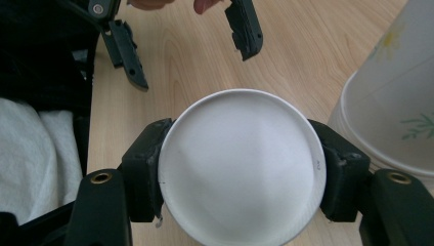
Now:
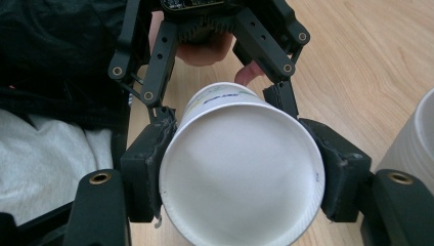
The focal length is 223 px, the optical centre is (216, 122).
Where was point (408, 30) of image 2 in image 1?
[354, 19]
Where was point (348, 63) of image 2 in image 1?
[303, 46]
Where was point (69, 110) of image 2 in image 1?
[17, 87]
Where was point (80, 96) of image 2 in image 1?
[30, 73]
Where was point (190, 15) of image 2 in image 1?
out of view
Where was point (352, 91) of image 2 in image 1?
[305, 73]
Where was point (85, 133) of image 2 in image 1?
[39, 113]
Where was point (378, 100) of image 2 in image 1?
[325, 82]
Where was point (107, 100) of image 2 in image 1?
[63, 78]
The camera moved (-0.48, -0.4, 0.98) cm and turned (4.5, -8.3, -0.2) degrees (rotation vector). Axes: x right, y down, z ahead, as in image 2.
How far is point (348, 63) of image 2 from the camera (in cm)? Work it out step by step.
In image 1: (303, 46)
Lens distortion: small
With the camera's turn undone = (303, 46) rotated by (-4.5, 8.3, 0.2) degrees = (340, 61)
Shift in x = 340 − 348 = -8 px, too small to triangulate
Estimated depth ≈ 26.1 cm
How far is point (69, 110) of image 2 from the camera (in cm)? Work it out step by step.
In image 1: (17, 87)
Lens distortion: small
With the camera's turn undone = (17, 87) rotated by (-4.5, 8.3, 0.2) degrees = (70, 107)
Shift in y = 107 − 110 = -3 px, too small to triangulate
Estimated depth ≈ 33.6 cm
